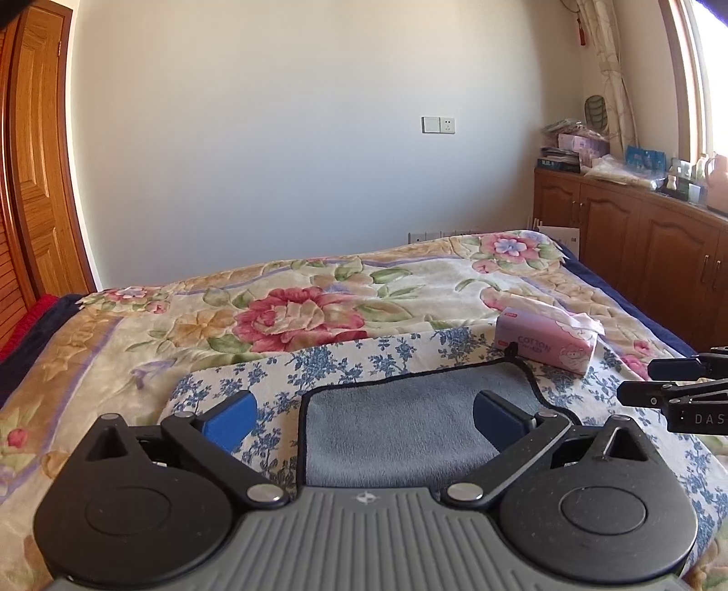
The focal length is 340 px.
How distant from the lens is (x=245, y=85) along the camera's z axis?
1.209 metres

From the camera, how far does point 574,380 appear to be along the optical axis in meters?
0.404

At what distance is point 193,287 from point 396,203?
109.0 centimetres

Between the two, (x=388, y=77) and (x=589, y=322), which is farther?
(x=388, y=77)

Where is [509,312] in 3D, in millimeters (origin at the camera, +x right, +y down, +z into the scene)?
(211, -4, 473)

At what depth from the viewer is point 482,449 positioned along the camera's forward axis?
0.301 meters

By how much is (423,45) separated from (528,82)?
2.041 feet

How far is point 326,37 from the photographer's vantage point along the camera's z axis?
1159mm

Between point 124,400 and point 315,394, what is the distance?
0.331 metres

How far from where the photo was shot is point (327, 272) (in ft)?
2.750

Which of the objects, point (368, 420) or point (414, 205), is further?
point (414, 205)

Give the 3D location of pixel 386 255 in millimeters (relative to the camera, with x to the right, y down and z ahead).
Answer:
(52, -158, 886)

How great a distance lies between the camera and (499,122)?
4.831ft

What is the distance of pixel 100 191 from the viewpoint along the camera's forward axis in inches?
49.30

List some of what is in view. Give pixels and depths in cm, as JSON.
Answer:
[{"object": "bed", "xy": [136, 345], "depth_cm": 57.3}, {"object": "blue-flowered cloth", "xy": [345, 358], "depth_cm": 50.1}, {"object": "grey towel", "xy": [409, 409], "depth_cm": 38.2}]

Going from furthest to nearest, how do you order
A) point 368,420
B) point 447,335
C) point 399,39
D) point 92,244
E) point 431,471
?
point 92,244 > point 399,39 > point 447,335 > point 368,420 > point 431,471

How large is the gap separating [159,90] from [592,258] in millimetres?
2193

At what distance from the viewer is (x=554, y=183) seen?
1.475 m
